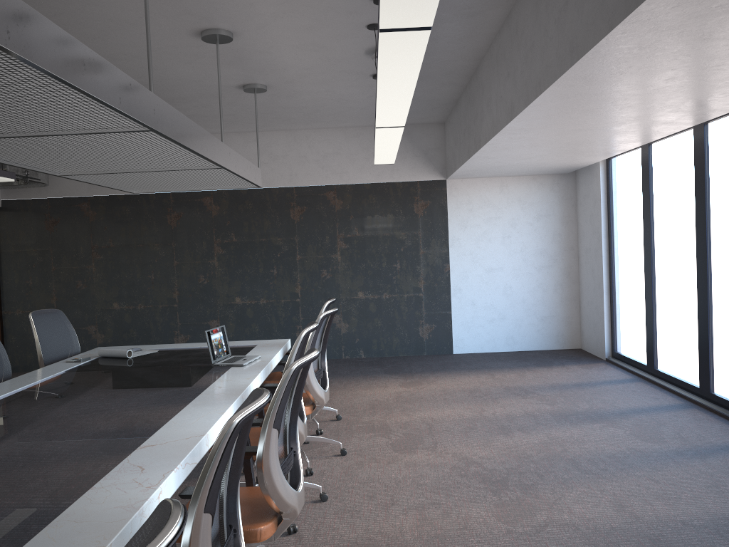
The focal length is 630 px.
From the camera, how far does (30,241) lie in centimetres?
923

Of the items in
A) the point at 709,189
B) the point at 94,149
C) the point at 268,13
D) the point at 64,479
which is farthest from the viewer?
the point at 709,189

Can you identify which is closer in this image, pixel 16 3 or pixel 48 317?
pixel 16 3

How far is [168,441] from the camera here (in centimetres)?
294

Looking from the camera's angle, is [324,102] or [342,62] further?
[324,102]

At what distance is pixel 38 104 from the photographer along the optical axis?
2.81m

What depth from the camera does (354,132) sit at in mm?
9120

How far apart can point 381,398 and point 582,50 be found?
437cm

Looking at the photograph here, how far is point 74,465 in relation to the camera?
8.77ft

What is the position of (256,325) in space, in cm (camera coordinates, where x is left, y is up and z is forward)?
(158, -77, 925)

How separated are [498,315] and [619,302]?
180cm

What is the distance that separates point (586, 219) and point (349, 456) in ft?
17.9

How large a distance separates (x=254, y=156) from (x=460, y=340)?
4027 millimetres

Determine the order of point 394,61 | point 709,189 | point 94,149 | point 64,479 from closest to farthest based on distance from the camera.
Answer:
1. point 64,479
2. point 394,61
3. point 94,149
4. point 709,189

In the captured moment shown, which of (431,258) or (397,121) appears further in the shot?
(431,258)

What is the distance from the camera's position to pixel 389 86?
332 cm

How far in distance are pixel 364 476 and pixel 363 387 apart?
2864 mm

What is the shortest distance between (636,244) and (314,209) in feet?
14.3

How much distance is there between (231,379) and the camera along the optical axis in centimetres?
431

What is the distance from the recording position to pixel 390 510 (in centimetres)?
387

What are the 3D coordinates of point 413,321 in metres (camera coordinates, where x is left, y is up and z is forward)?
(-0.71, -0.70, 9.23)

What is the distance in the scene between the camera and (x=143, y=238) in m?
9.22

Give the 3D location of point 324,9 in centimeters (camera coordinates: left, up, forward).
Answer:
(29, 192, 459)
